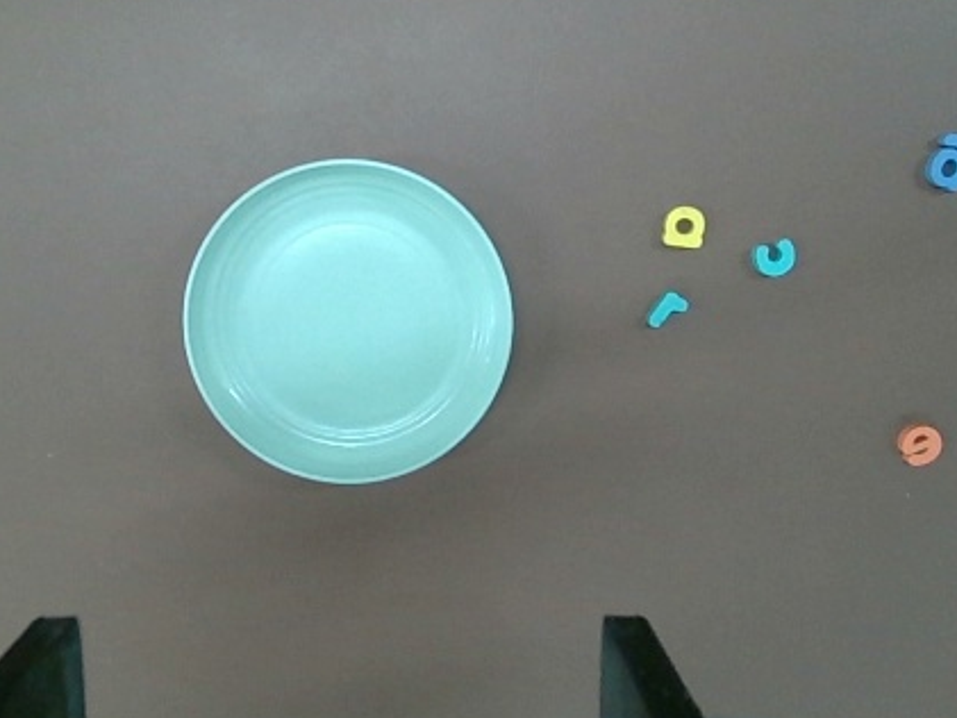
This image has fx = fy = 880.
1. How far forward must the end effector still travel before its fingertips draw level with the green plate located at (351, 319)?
Roughly 15.3 inches ahead of the tips.
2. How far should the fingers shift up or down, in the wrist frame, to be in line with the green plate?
Around 0.7 inches up, I think.
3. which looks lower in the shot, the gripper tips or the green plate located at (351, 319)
The gripper tips are lower in the shot.
